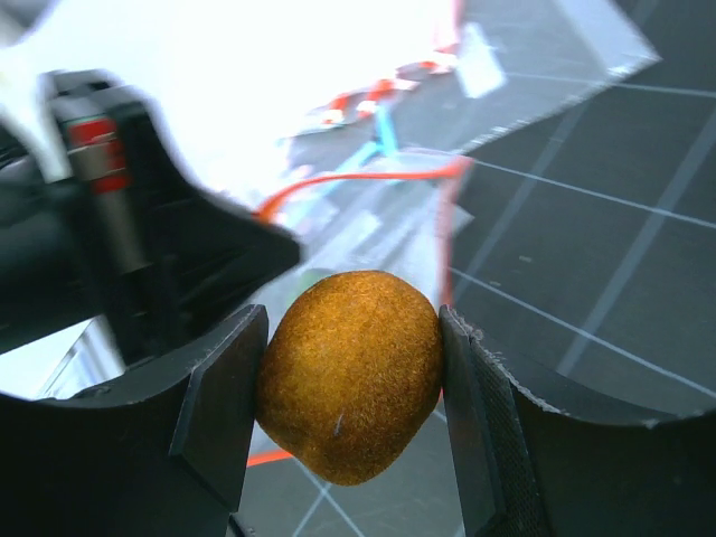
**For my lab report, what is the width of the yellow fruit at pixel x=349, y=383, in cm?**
5.1 centimeters

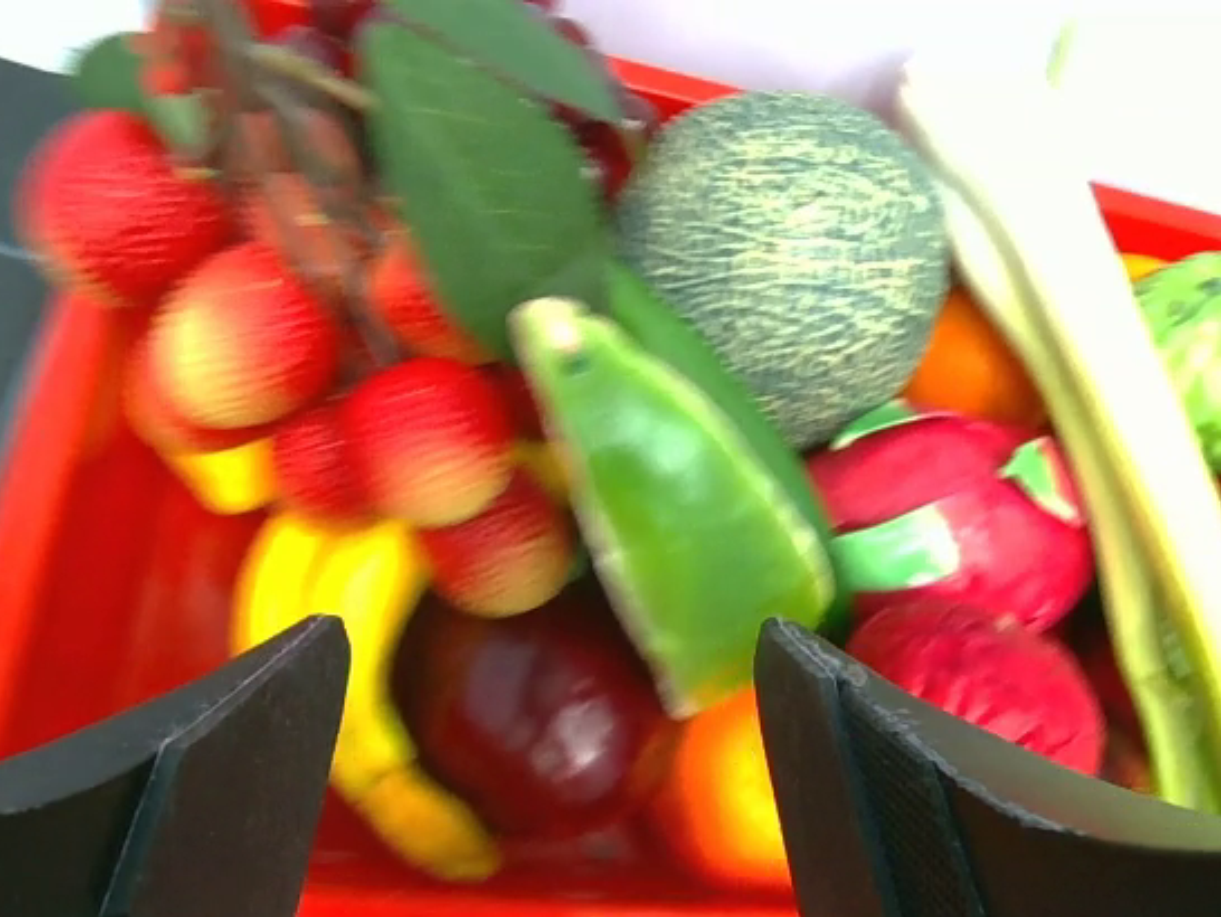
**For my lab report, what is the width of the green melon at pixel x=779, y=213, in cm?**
10.7 centimeters

